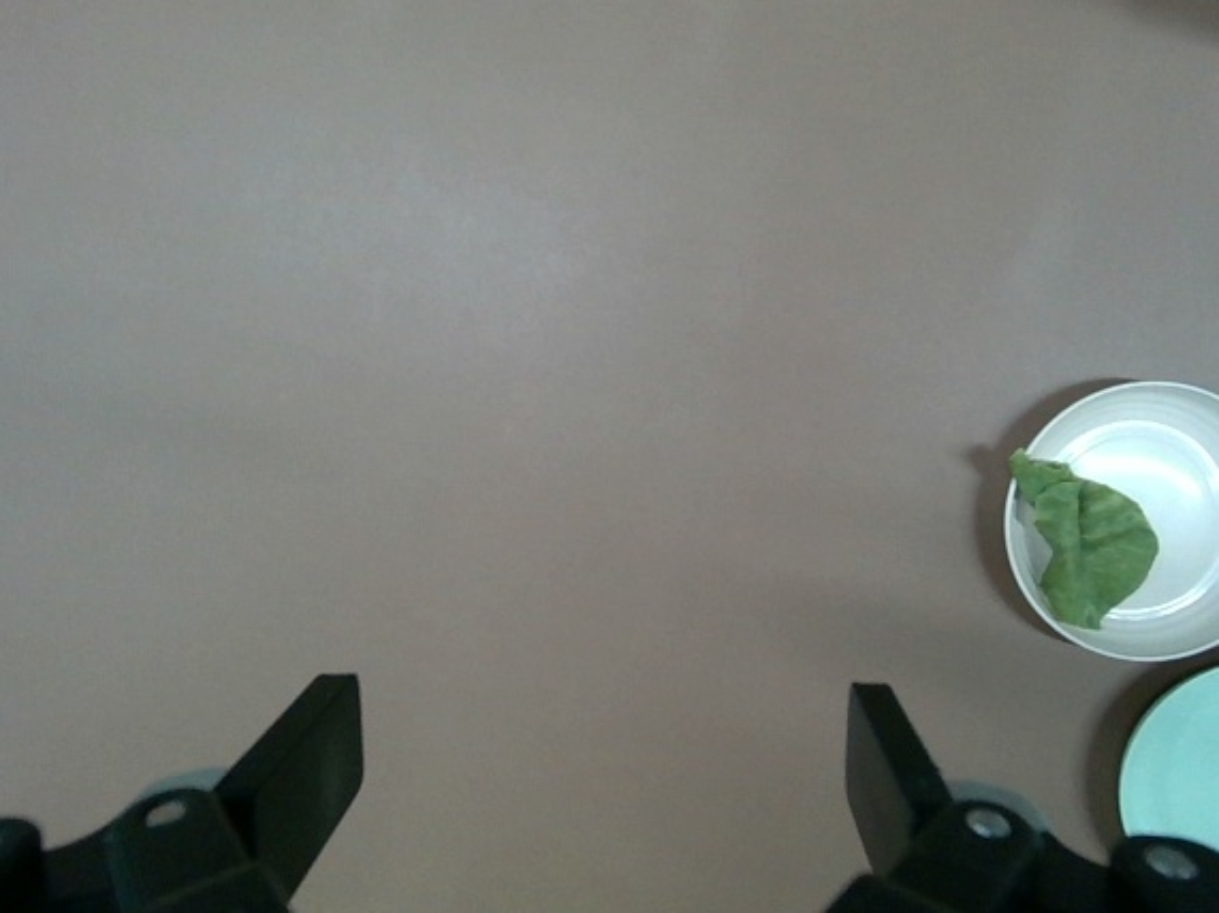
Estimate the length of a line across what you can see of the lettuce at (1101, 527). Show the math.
Real span: about 7.2 cm
Endpoints: (1045, 543), (1146, 516)
Apparent span = sqrt((1146 - 1045)^2 + (543 - 516)^2) = 105 px
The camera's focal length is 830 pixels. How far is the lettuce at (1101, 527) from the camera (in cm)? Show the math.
Distance from the camera = focal length * real span / apparent span = 830 * 7.2 / 105 = 56.9 cm
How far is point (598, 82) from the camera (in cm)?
60.3
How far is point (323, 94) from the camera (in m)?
0.614
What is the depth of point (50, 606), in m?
0.644
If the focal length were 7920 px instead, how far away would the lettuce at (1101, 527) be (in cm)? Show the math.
Distance from the camera = focal length * real span / apparent span = 7920 * 7.2 / 105 = 543.1 cm
